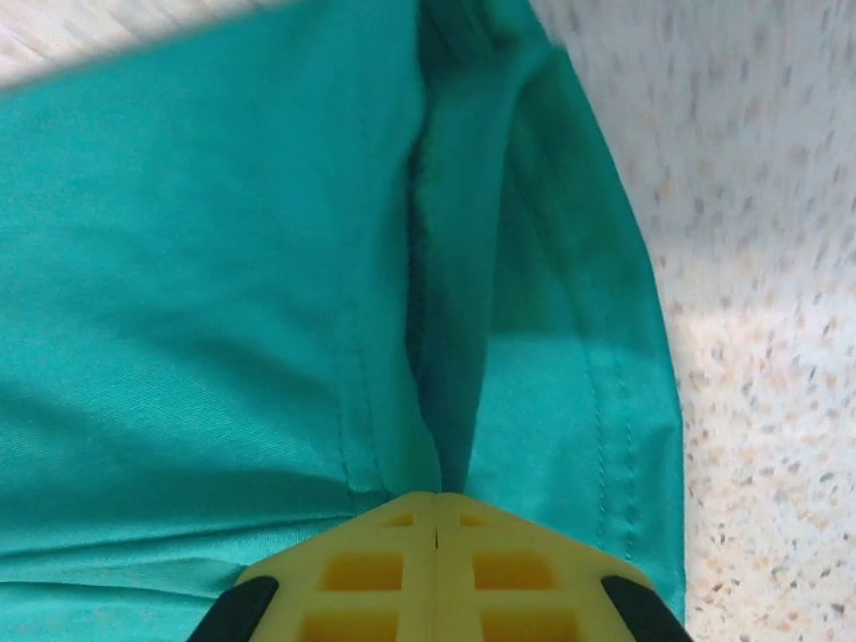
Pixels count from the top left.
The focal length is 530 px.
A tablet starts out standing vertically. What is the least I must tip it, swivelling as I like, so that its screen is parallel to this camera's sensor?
73°
